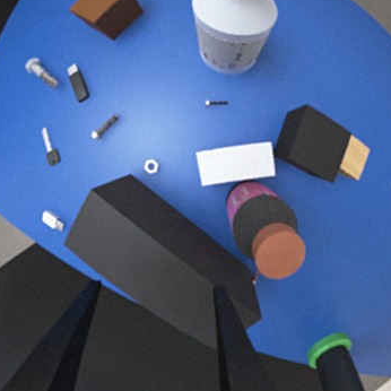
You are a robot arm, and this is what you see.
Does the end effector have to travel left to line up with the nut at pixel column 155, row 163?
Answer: yes
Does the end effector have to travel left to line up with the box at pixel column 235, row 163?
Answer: no
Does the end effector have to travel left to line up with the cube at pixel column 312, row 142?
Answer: no
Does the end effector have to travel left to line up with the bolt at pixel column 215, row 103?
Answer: no
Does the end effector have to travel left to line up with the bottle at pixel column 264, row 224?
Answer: no
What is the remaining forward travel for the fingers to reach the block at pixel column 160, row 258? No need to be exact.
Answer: 0.04 m from the fingertips.
